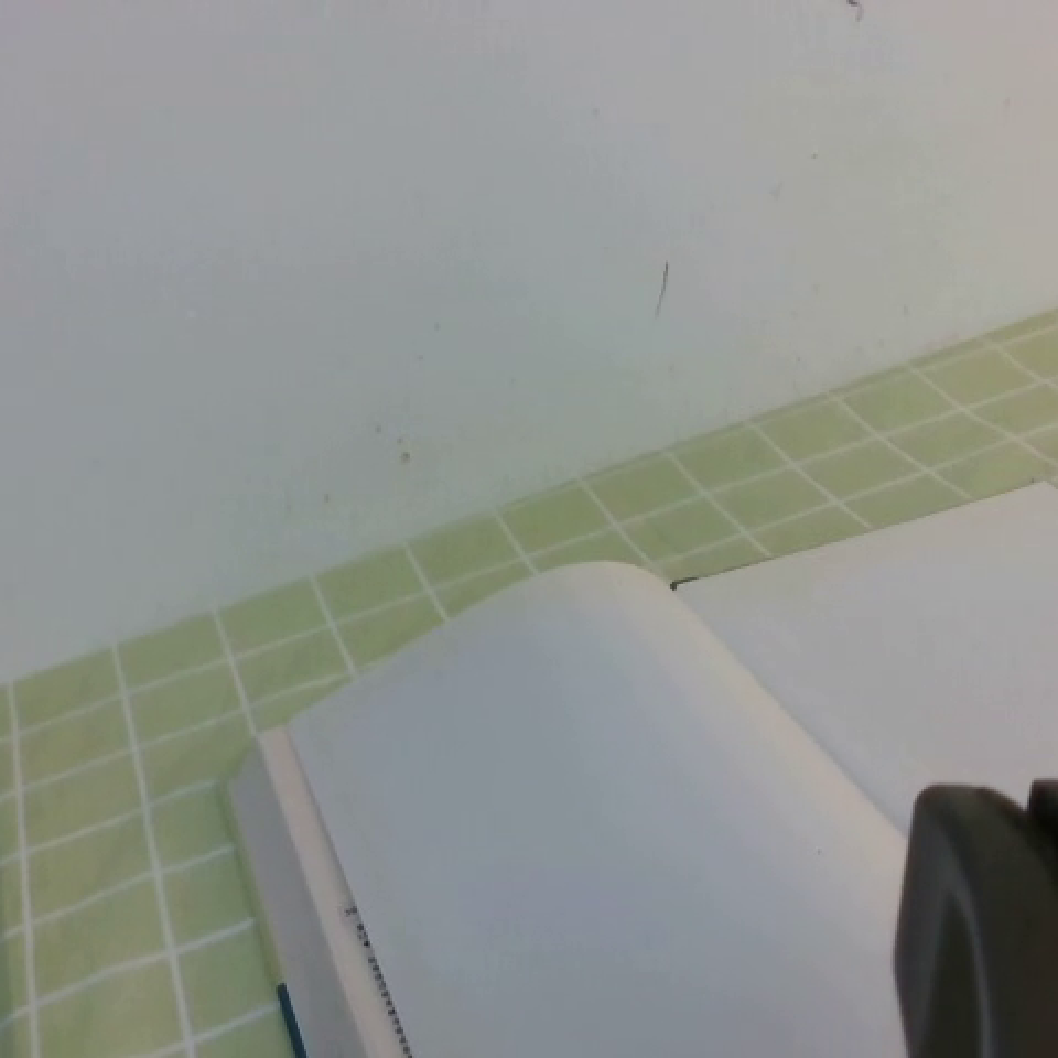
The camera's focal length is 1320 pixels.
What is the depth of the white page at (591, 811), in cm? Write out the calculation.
Physical size ≈ 19.3 cm
Endpoints: (323, 814), (872, 808)
Size in the image = √((872 - 323)² + (814 - 808)²) = 549 px
Distance = focal length · physical size / size in the image = 1320 · 19.3 / 549 = 46.4 cm
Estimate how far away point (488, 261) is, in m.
0.599
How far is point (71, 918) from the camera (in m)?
0.485
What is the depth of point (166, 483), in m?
0.593
